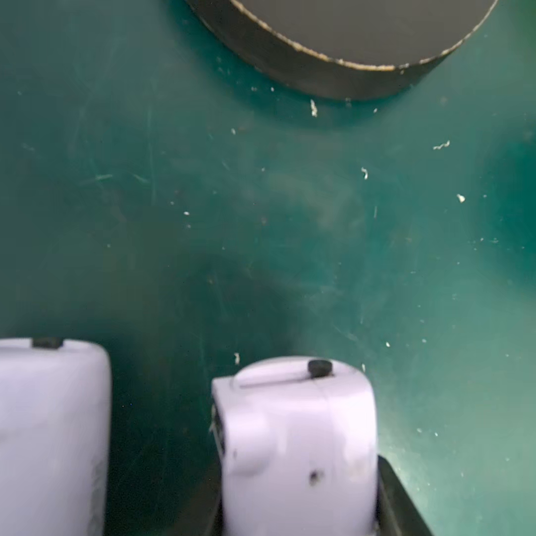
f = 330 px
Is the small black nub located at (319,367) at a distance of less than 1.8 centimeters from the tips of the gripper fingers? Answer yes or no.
No.
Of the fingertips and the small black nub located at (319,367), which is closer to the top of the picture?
The small black nub located at (319,367).
